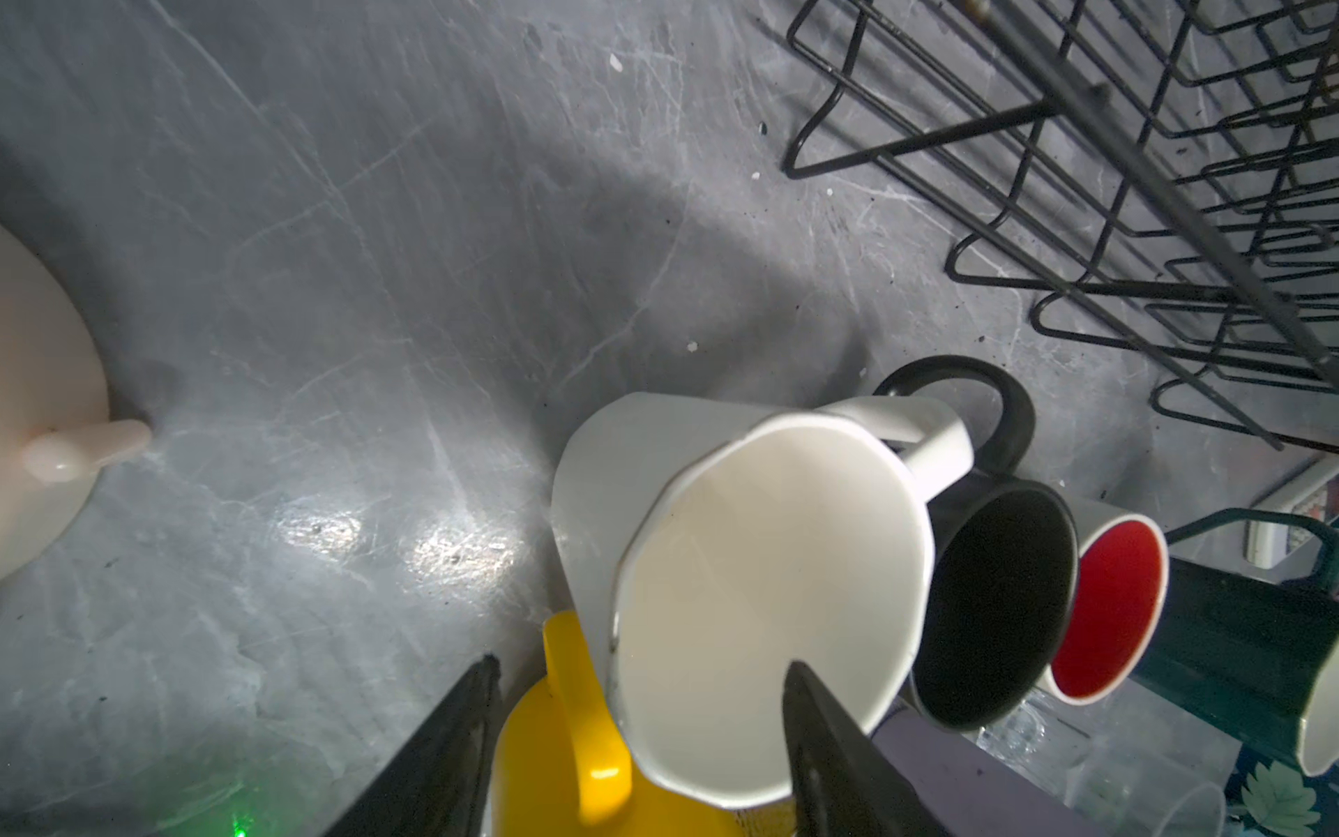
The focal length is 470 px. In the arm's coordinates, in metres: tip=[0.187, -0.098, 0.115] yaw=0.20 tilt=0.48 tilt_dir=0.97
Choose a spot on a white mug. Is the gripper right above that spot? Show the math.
White mug: pixel (1123, 545)
Going straight down, the gripper lands at: (638, 694)
Gap right in the picture ≈ 0.257 m
Gap up in the picture ≈ -0.020 m, after correcting for the viewing angle (in raw pixels, the point is above the landing spot)
Picture right, in the arm's axes = (cos(yaw), sin(yaw)) = (cos(0.20), sin(0.20)) = (0.980, 0.199)
Picture up, in the arm's axes = (-sin(yaw), cos(yaw)) = (-0.199, 0.980)
Move = gap right × picture right + gap up × picture up = 0.257 × (0.980, 0.199) + (-0.020) × (-0.199, 0.980) = (0.256, 0.032) m
New position = tip + move = (0.187, -0.098) + (0.256, 0.032) = (0.443, -0.066) m
Distance to move = √(0.256² + 0.032²) = 0.258 m
Lined up (within 0.02 m)? 0.258 ≥ 0.02, so no
